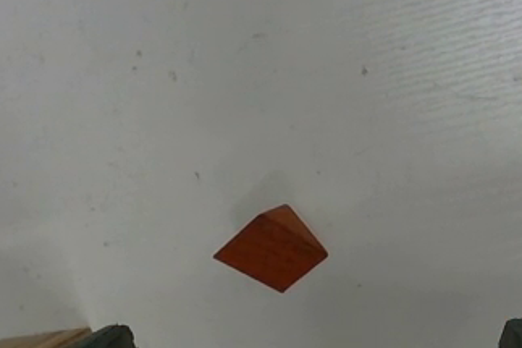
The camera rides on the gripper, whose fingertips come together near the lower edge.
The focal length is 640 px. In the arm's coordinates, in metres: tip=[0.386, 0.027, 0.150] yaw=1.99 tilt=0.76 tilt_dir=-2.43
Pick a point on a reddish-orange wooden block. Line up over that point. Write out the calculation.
Reddish-orange wooden block: pixel (277, 248)
Spot straight below the gripper: (407, 252)
Error right in the image ~ -0.050 m
Error up in the image ~ 0.003 m
Image right, in the arm's axes = (cos(yaw), sin(yaw)) = (cos(1.99), sin(1.99)) = (-0.407, 0.913)
Image up, in the arm's axes = (-sin(yaw), cos(yaw)) = (-0.913, -0.407)
Move = error right * image right + error up * image up = -0.050 * (-0.407, 0.913) + 0.003 * (-0.913, -0.407) = (0.018, -0.047) m
New position = tip + move = (0.386, 0.027) + (0.018, -0.047) = (0.404, -0.020) m
Distance to move = sqrt(0.018**2 + (-0.047)**2) = 0.050 m
Lined up to begin with (within 0.02 m)? 0.050 >= 0.02, so no
